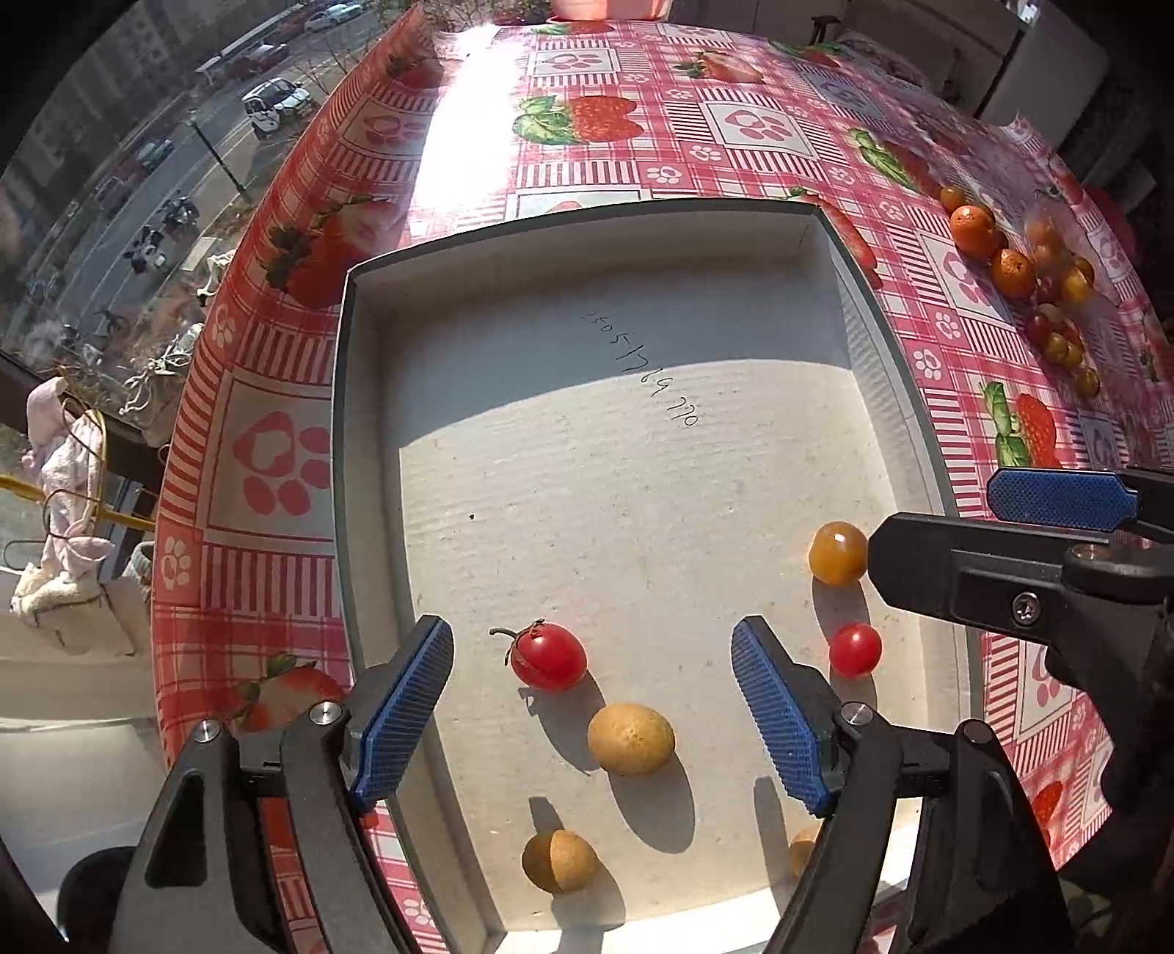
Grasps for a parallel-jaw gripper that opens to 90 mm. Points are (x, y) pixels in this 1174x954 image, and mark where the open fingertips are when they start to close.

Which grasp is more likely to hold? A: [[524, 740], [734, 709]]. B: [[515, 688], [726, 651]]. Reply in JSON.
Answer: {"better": "A", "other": "slips"}

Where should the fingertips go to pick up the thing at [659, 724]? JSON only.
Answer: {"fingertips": [[560, 743], [699, 713]]}

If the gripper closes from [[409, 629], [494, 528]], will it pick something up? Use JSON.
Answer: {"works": false, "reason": "misses"}

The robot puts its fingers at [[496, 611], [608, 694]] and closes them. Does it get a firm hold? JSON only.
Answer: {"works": false, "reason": "blocked"}

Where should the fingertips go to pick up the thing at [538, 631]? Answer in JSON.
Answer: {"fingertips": [[535, 713], [572, 592]]}

